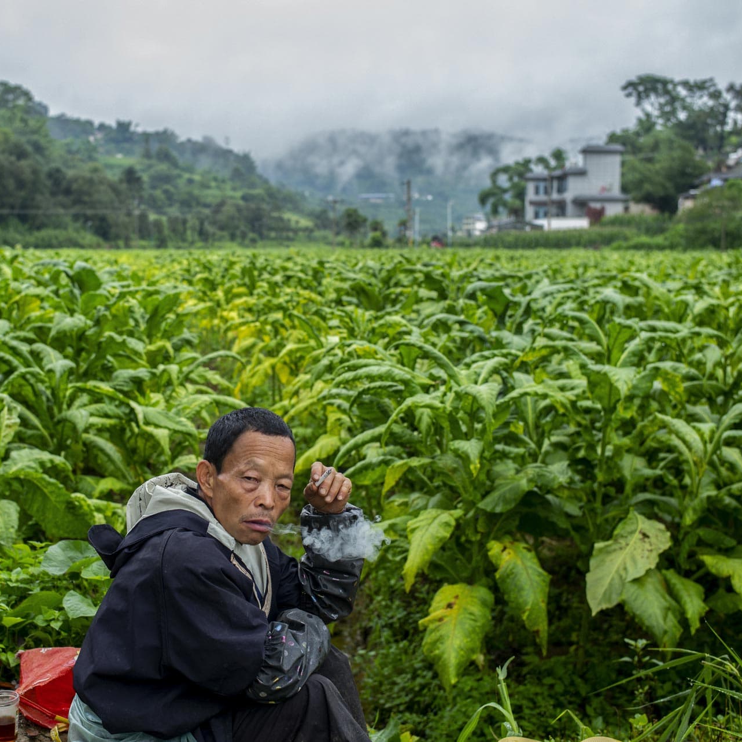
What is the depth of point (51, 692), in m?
2.855
